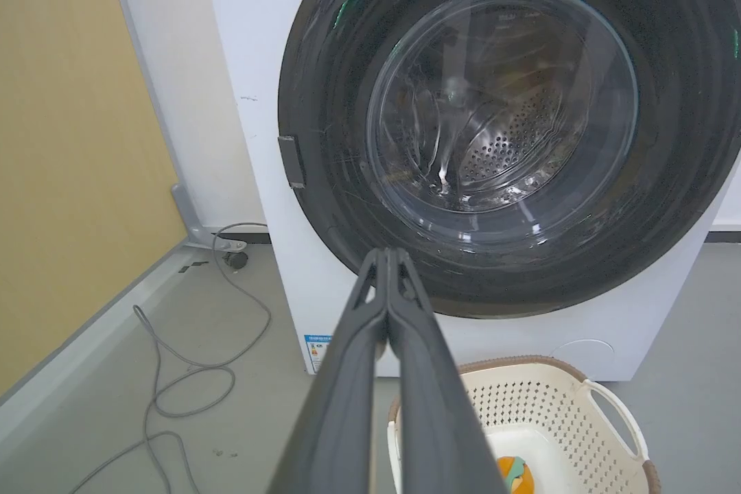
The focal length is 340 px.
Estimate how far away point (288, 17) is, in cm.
33.8
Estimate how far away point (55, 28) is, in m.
0.63
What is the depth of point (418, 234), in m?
0.47
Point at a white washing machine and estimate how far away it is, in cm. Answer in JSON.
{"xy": [503, 136], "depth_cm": 43.4}
